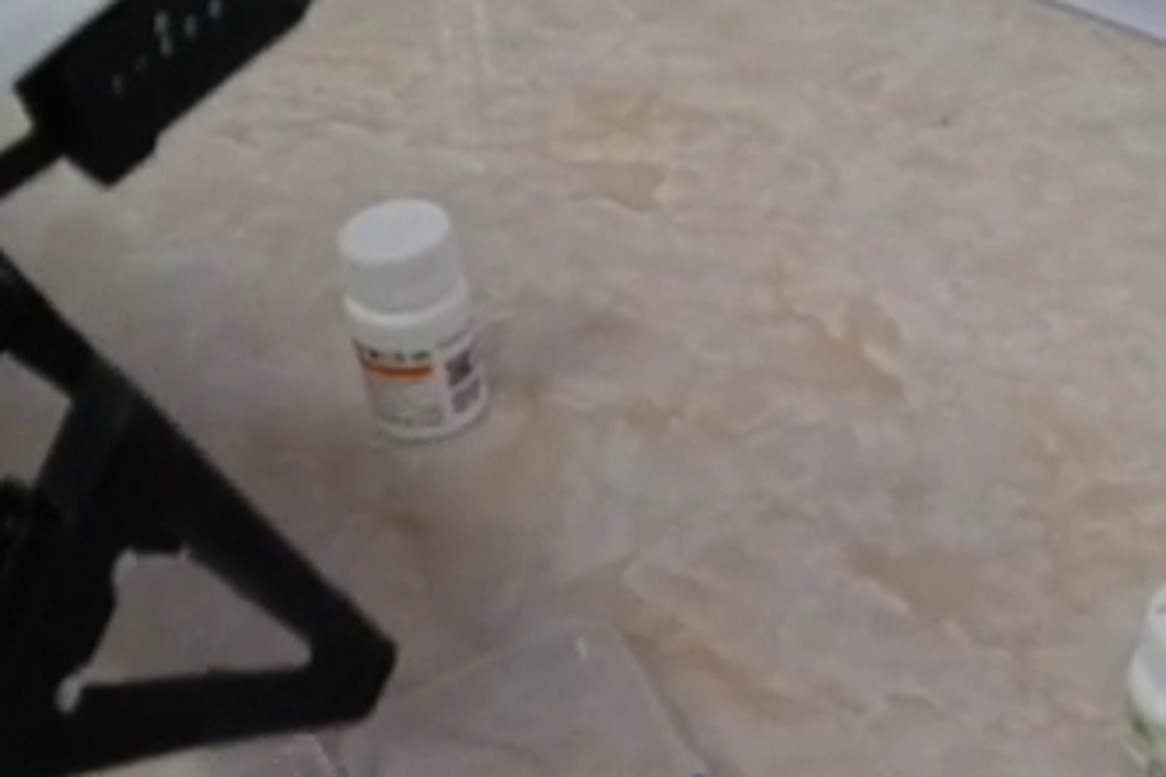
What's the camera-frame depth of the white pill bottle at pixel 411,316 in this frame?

448 millimetres.

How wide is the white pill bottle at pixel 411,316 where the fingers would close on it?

32 millimetres.

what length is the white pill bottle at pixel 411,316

63 millimetres.

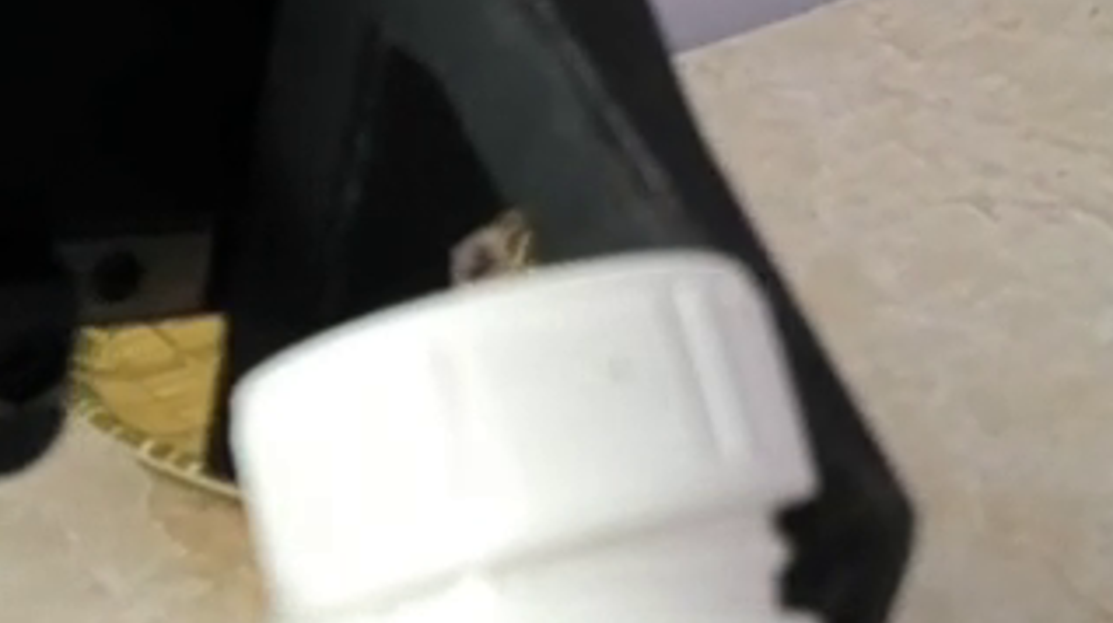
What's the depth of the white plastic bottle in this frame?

78 millimetres.

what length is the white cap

28 millimetres.

